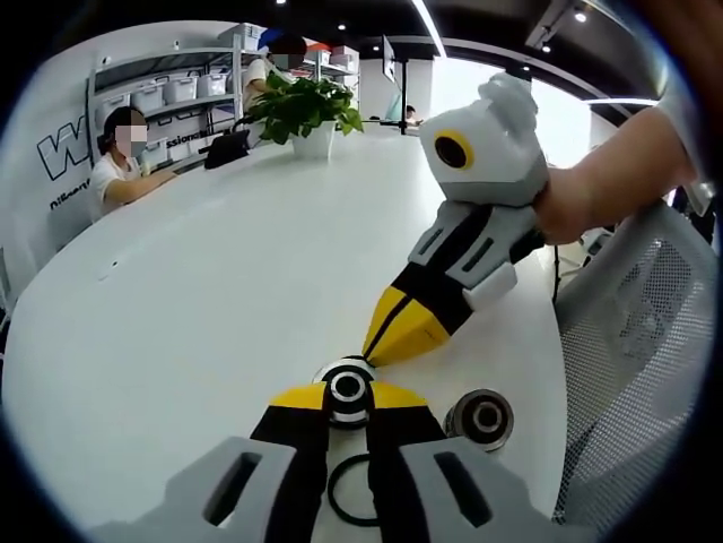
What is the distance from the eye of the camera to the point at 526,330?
175 millimetres

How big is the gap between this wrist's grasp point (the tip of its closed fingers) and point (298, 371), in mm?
56

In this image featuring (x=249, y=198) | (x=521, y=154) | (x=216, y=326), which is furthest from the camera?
(x=249, y=198)

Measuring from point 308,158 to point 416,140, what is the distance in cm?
84.7

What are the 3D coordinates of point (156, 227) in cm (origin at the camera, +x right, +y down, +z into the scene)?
(-39.1, -9.3, 33.7)

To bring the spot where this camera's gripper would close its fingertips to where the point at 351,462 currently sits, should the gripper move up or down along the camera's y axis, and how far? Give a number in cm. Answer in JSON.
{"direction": "down", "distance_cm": 4.4}

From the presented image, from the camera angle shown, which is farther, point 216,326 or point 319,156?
point 319,156

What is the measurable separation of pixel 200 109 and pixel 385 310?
10.019 feet

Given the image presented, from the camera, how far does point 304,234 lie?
11.66 inches

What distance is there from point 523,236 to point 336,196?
34.8 cm

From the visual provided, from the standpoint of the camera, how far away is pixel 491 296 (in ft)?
0.37

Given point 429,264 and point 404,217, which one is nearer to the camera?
point 429,264

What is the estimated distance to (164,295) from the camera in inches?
7.84

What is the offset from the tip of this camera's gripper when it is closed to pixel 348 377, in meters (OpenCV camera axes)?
(-0.009, -0.001, 0.012)

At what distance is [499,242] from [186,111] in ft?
9.55

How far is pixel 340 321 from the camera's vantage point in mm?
187

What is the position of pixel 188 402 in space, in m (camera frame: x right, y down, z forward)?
(-0.119, 0.088, 0.119)

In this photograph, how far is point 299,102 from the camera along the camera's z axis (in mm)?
544

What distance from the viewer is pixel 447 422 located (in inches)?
4.47

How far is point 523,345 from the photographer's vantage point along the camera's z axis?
16.3cm

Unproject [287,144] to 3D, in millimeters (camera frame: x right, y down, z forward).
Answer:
(-359, -675, 1061)

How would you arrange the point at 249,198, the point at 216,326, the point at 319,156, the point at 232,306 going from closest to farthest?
the point at 216,326 → the point at 232,306 → the point at 249,198 → the point at 319,156

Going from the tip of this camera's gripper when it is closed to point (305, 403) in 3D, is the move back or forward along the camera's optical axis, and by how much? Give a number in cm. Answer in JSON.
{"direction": "back", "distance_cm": 2.6}

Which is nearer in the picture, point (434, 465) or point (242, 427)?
point (434, 465)

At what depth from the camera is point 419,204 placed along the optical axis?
389 mm

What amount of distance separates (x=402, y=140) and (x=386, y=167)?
2.571 feet

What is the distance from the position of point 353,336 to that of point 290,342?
47mm
